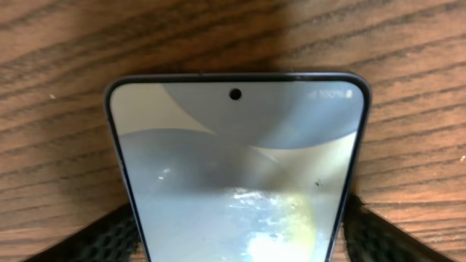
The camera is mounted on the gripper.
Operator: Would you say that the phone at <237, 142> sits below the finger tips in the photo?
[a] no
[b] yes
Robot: a
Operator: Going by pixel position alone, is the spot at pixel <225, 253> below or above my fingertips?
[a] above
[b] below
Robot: b
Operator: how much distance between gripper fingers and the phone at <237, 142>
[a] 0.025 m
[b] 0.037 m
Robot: b
